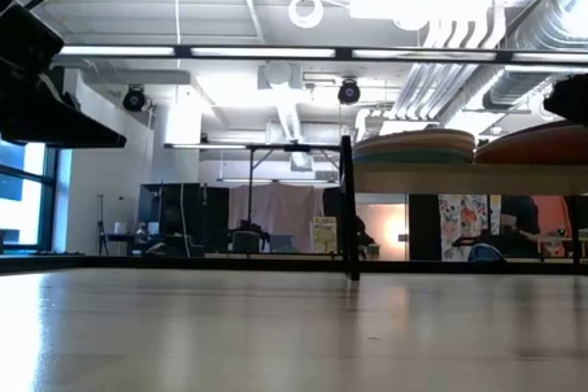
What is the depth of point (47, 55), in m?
0.42
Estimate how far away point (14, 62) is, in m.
0.34
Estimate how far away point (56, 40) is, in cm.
41.2
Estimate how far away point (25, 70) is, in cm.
40.3
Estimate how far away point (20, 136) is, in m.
0.36
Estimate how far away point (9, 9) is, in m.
0.37
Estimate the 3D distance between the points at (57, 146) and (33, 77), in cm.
8.5
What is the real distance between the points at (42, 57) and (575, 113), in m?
0.53
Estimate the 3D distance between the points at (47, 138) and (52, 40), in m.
0.10
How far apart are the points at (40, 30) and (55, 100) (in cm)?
6.5
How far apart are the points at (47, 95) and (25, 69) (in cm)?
6.9
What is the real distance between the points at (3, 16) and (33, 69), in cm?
5.5
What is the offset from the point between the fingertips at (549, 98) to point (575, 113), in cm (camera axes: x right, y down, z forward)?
2.8, 1.5, 0.4
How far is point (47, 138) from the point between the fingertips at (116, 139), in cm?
5.8
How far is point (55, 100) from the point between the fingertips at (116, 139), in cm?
6.0
